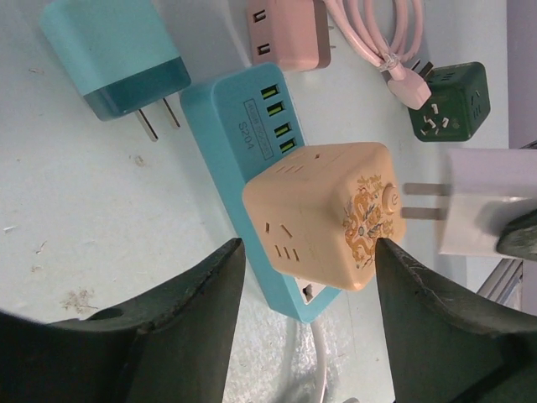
Operator: In 'from the camera, the plug @ 106,34 is on the ___ of the blue power strip @ 237,108', which option is correct, right or left? Answer in JSON.
Robot: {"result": "left"}
Operator: If the plug @ 106,34 slid into the blue power strip @ 237,108, which way would the blue power strip @ 237,108 get knocked from the camera's view, right or left? Answer in JSON.
Robot: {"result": "right"}
